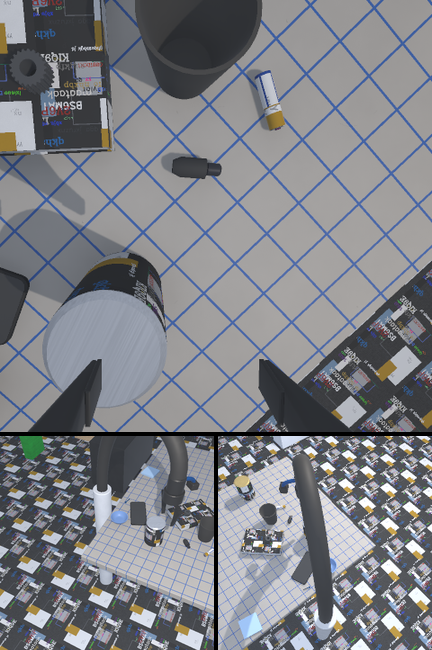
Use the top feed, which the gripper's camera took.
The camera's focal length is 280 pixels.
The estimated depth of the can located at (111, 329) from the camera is 6 in.
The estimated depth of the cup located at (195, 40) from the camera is 10 in.
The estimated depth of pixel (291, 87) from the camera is 11 in.
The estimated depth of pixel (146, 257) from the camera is 10 in.
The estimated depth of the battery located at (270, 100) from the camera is 10 in.
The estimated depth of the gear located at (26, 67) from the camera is 8 in.
